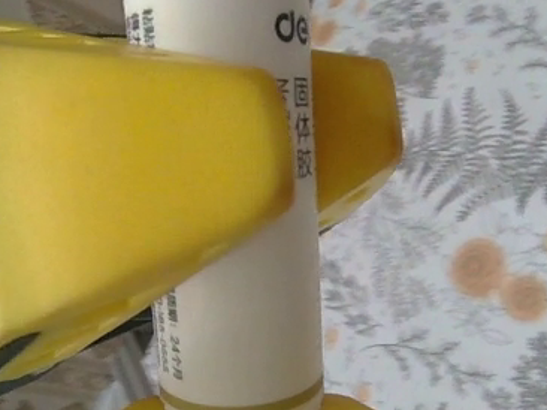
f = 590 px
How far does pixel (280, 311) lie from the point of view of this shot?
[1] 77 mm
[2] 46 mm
1
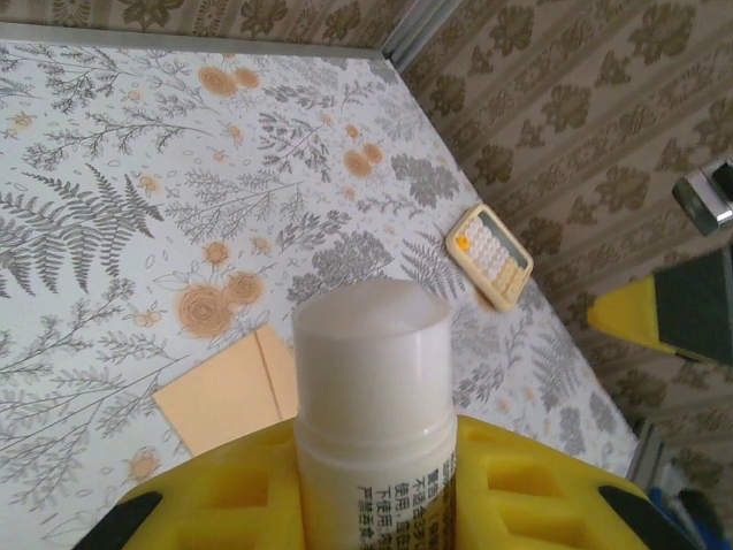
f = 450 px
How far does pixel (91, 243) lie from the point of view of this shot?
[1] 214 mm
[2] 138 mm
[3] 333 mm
3
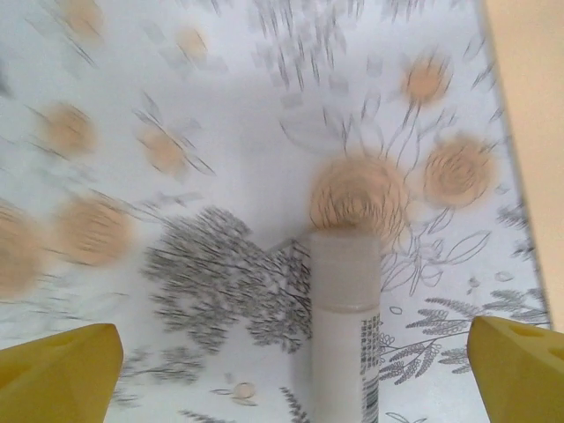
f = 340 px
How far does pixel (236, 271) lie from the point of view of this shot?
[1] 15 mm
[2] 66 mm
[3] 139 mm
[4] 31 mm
3
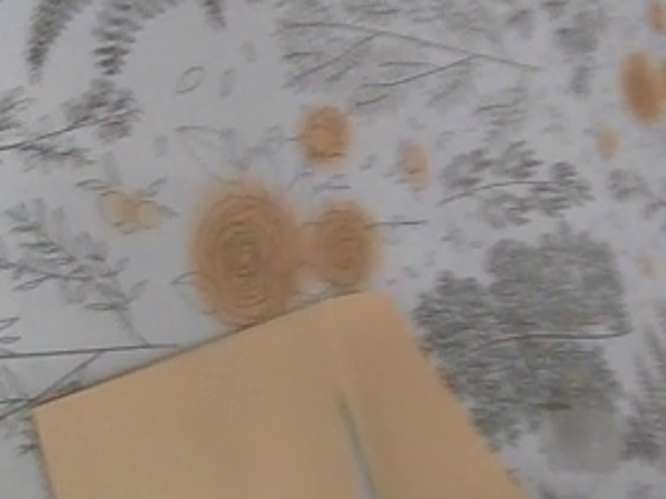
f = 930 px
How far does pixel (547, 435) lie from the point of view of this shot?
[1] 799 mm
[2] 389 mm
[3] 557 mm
2
